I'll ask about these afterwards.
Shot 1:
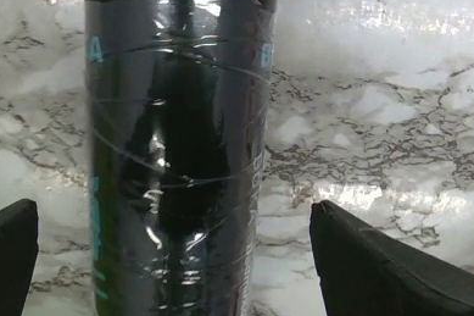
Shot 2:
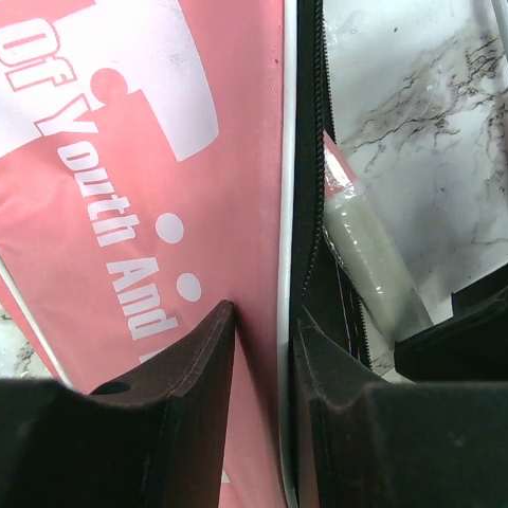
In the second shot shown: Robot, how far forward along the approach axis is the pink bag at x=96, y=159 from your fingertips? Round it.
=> About 5 cm
